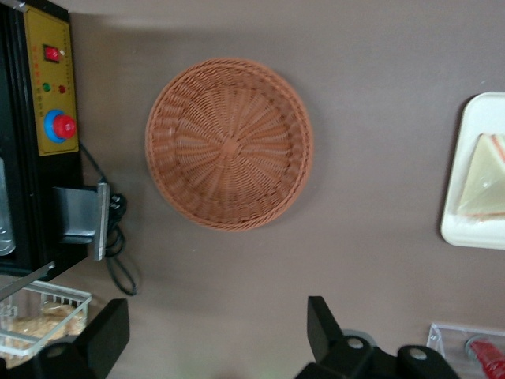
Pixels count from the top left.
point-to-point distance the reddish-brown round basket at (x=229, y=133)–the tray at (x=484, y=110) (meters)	0.43
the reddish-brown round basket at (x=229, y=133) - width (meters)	0.29
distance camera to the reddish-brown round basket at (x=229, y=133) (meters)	0.56
